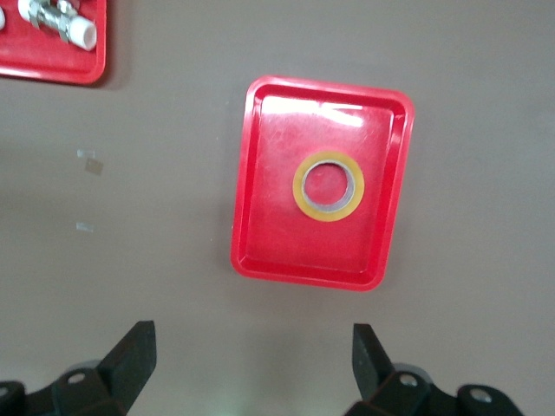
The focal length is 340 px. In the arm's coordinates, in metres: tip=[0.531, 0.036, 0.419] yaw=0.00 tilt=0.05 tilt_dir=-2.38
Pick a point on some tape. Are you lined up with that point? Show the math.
Tape: pixel (303, 187)
Spot straight below the gripper: (280, 206)
Offset right in the image ~ 0.040 m
Offset up in the image ~ 0.032 m
Image right, in the arm's axes = (cos(yaw), sin(yaw)) = (cos(0.00), sin(0.00)) = (1.000, 0.000)
Image up, in the arm's axes = (-sin(yaw), cos(yaw)) = (0.000, 1.000)
Move = offset right * image right + offset up * image up = 0.040 * (1.000, 0.000) + 0.032 * (0.000, 1.000) = (0.040, 0.032) m
Goal = tip + move = (0.531, 0.036) + (0.040, 0.032) = (0.571, 0.068) m
Length of the move = sqrt(0.040**2 + 0.032**2) = 0.051 m
Lined up (within 0.02 m)? 0.051 >= 0.02, so no
